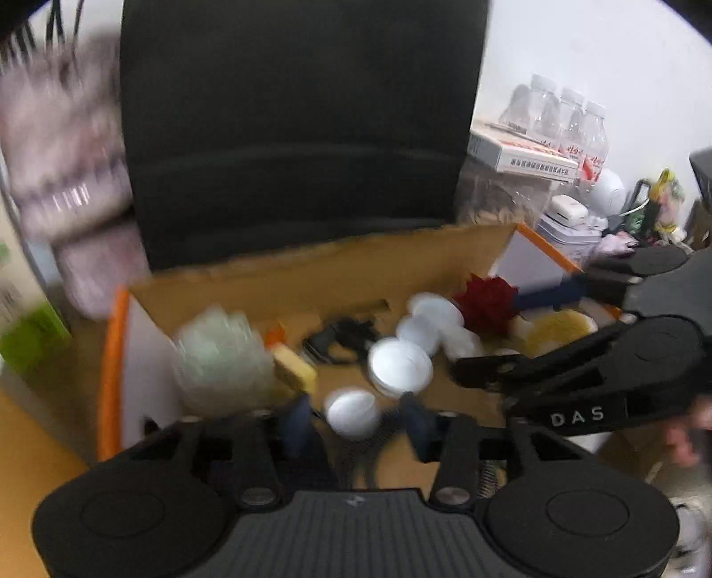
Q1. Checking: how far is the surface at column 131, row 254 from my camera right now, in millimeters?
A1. 224 mm

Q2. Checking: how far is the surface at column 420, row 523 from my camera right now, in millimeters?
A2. 52 mm

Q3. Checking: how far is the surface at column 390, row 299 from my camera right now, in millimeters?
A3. 252 mm

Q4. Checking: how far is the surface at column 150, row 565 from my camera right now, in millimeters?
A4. 34 mm

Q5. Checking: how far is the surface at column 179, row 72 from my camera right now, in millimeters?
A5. 138 mm

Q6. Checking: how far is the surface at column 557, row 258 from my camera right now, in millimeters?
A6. 248 mm

